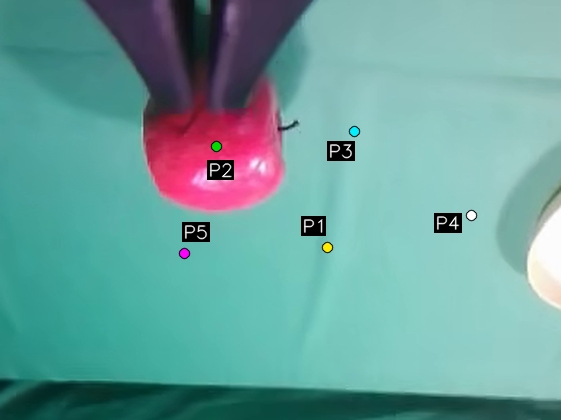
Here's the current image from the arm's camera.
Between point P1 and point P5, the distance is 10.2 centimetres.
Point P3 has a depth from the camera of 43.7 centimetres.
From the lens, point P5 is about 50.8 centimetres away.
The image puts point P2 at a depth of 34.4 centimetres.
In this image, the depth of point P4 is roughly 50.0 centimetres.
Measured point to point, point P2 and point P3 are 11.9 centimetres apart.
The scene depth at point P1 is 51.5 centimetres.
